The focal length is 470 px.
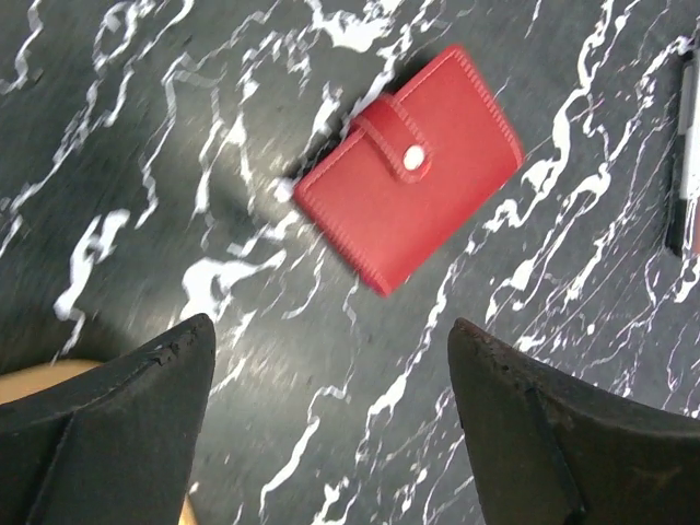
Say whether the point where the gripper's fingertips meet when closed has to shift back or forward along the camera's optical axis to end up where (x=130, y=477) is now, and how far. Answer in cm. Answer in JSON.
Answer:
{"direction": "back", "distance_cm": 6.2}

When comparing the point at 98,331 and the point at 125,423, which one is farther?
the point at 98,331

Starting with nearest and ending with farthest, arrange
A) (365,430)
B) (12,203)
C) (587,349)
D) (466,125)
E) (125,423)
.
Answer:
(125,423) → (12,203) → (466,125) → (365,430) → (587,349)

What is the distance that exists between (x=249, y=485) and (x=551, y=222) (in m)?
0.235

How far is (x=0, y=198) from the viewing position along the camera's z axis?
18.3 centimetres

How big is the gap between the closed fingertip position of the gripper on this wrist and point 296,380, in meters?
0.115

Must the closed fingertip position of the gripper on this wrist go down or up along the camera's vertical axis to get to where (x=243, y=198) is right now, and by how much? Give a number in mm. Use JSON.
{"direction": "up", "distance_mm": 49}

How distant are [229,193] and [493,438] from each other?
0.158 m

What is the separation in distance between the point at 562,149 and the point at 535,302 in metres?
0.095

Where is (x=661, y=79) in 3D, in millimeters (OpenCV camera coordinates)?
(194, -114, 298)

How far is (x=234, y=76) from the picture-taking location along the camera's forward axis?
0.672 feet

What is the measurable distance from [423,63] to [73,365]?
0.219m

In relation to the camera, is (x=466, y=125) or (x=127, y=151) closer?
(x=127, y=151)

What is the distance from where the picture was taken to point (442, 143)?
0.228m

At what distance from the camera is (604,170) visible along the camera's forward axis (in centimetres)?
29.8

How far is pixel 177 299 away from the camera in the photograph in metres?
0.219

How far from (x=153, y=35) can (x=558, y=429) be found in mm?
200

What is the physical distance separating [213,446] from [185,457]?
13.8cm

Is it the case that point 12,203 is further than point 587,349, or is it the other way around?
point 587,349

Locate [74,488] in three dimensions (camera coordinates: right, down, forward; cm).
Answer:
(-4.1, 3.4, 6.8)

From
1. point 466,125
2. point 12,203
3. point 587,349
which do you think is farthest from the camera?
point 587,349

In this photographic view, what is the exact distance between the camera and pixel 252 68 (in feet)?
0.679

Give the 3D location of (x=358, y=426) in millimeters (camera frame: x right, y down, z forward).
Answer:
(5, 96, 276)

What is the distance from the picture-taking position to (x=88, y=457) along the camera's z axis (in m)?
0.072

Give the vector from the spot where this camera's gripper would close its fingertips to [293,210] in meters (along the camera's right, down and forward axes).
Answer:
(-0.021, -0.044, 0.080)

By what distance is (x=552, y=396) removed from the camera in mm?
83

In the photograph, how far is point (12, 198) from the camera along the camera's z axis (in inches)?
7.27
